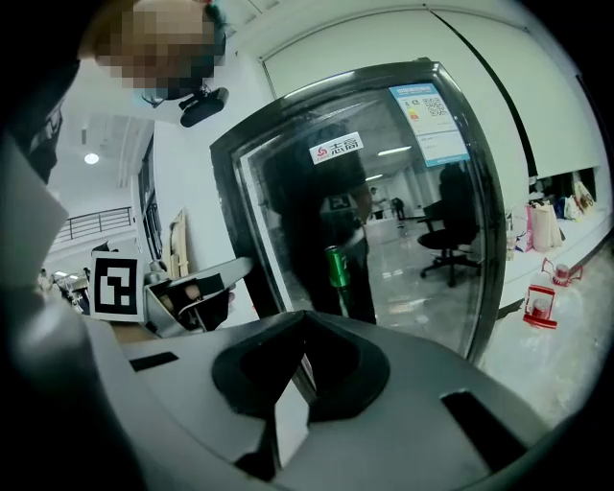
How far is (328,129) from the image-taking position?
5.99 inches

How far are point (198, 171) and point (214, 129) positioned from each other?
1.366 feet

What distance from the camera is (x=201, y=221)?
46.22 inches

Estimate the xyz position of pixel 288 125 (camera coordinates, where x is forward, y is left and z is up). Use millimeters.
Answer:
(156, 25, 151)

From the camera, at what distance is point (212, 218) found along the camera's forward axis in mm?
1101

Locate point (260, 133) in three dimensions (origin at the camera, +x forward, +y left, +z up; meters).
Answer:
(0.161, 0.063, 0.145)

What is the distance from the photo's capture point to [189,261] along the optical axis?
1391 millimetres

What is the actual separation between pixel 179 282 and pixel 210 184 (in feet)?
4.17

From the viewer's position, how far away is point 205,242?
1.19 m

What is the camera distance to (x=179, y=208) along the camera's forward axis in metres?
1.36

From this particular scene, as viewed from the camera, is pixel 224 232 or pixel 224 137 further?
pixel 224 232

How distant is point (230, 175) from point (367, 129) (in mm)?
189

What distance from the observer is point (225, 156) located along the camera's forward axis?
170 millimetres

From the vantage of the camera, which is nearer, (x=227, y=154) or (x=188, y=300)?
(x=188, y=300)

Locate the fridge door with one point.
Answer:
(384, 210)

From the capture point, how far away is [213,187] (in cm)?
104.5

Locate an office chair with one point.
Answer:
(451, 224)

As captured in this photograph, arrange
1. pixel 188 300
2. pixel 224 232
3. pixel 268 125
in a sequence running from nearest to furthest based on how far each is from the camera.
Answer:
1. pixel 188 300
2. pixel 268 125
3. pixel 224 232

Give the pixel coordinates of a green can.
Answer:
(335,268)

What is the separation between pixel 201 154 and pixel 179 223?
2.726ft
